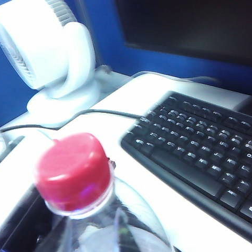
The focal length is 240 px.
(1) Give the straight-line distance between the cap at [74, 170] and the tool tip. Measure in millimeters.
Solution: Approximately 22 millimeters.
